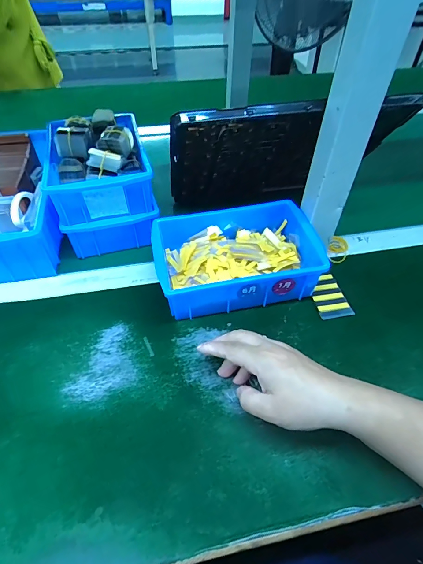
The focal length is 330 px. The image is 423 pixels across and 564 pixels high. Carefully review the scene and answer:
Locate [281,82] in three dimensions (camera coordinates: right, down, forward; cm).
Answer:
(23.8, -67.5, 113.4)

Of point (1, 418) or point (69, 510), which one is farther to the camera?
point (1, 418)

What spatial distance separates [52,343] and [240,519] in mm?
270

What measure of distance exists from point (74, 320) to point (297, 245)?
1.002 ft

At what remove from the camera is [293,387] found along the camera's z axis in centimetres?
27.3

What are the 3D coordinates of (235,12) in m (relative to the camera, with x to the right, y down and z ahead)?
(0.046, -0.506, 0.630)

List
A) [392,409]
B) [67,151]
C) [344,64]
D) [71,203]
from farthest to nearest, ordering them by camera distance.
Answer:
[67,151] → [71,203] → [344,64] → [392,409]

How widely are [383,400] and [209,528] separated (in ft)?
0.579

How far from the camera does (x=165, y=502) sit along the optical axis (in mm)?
288

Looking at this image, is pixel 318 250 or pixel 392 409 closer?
pixel 392 409

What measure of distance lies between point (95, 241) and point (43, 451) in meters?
0.267

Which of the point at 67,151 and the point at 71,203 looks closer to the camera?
the point at 71,203

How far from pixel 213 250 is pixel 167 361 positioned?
16.2 centimetres

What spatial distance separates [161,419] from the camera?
335 mm

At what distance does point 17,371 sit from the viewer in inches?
14.45

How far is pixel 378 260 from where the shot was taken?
0.578 meters

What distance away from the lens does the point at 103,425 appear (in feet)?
1.081

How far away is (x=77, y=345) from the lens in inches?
15.36

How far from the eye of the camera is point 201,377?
0.365m

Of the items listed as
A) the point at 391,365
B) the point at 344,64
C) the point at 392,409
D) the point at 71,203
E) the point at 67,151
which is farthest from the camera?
the point at 67,151

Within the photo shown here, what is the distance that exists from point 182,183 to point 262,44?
90.2 centimetres

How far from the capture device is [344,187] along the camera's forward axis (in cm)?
40.2

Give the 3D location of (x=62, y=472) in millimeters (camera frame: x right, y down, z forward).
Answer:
(-133, 171, 300)
